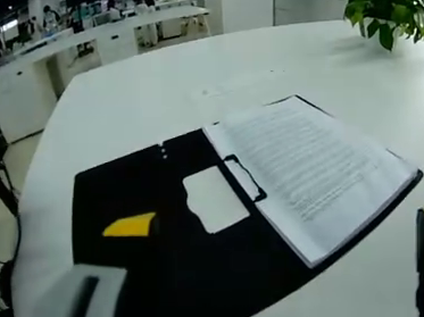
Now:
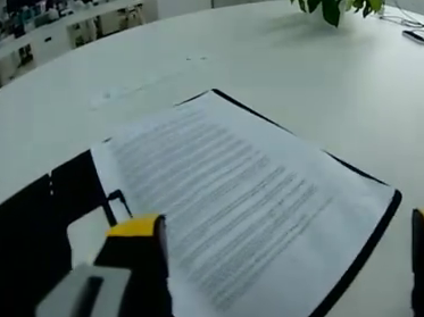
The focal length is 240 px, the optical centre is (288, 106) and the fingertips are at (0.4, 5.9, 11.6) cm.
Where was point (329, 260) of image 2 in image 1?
[375, 198]
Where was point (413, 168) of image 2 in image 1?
out of view
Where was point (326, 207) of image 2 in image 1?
[375, 170]
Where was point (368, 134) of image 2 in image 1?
[407, 134]
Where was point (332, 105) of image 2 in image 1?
[384, 113]
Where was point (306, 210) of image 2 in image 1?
[363, 170]
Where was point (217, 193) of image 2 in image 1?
[306, 158]
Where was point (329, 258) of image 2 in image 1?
[375, 197]
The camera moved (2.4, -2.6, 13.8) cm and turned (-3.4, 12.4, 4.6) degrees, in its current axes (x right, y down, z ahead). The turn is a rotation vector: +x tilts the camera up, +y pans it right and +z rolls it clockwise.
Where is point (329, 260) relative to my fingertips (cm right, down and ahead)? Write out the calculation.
In image 1: (375, 198)
Lens distortion: too large to triangulate
Depth by eye ≈ 15.3 cm
Right of the camera ≈ 3.0 cm
Down from the camera ≈ 11.7 cm
Offset = (right, down, depth) − fingertips = (3.0, 11.7, 15.3) − (0.4, 5.9, 11.6) = (2.6, 5.8, 3.7) cm
Between the fingers? no
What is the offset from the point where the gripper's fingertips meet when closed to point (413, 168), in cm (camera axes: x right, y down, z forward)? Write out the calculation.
In image 1: out of view, so can't triangulate
Depth by eye ≈ 25.2 cm
Right of the camera ≈ 14.8 cm
Down from the camera ≈ 7.4 cm
Offset = (right, down, depth) − fingertips = (14.8, 7.4, 25.2) − (0.4, 5.9, 11.6) = (14.4, 1.5, 13.6) cm
Between the fingers? no
